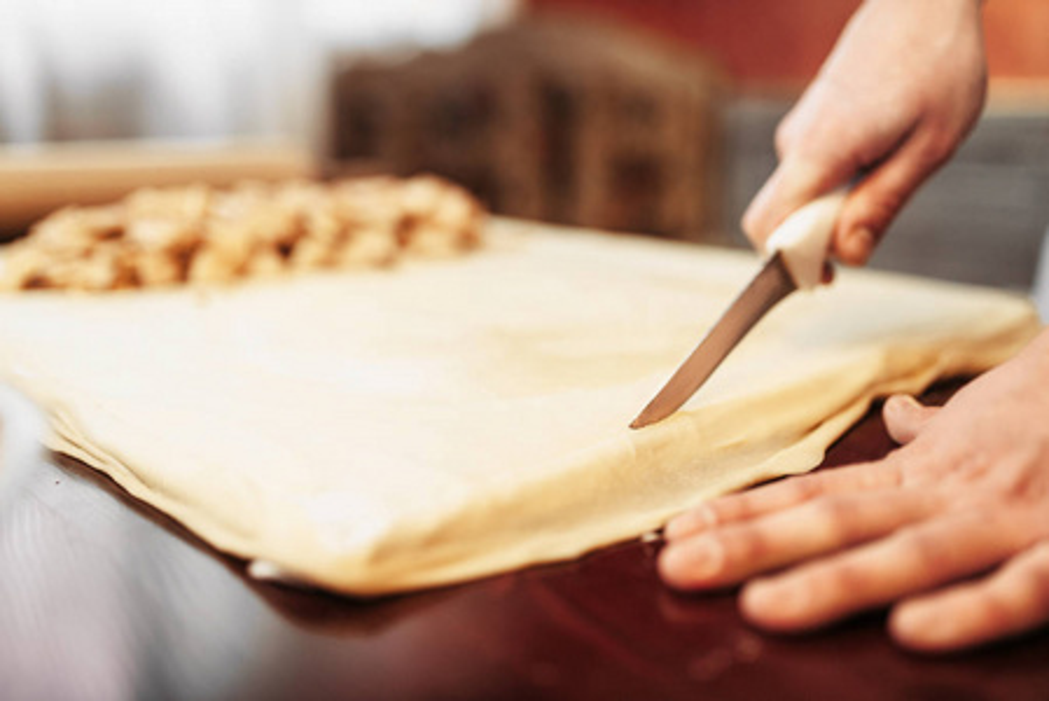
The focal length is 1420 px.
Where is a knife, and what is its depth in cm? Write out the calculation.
Pixel: (755, 300)
Opposite edges: (643, 426), (846, 192)
Span in the image = √((846 - 643)² + (426 - 192)²) = 310 px
True span ≈ 14.6 cm
Depth = focal length × true span / span in the image = 1420 × 14.6 / 310 = 66.9 cm
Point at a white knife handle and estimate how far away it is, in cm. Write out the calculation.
Pixel: (807, 237)
Opposite edges: (790, 274), (835, 190)
Span in the image = √((835 - 790)² + (274 - 190)²) = 95 px
True span ≈ 4.6 cm
Depth = focal length × true span / span in the image = 1420 × 4.6 / 95 = 68.8 cm
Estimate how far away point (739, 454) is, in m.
0.633
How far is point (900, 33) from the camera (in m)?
0.768
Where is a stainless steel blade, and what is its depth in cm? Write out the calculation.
Pixel: (720, 339)
Opposite edges: (643, 426), (786, 267)
Span in the image = √((786 - 643)² + (426 - 267)²) = 214 px
True span ≈ 9.7 cm
Depth = focal length × true span / span in the image = 1420 × 9.7 / 214 = 64.4 cm
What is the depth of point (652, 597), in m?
0.518
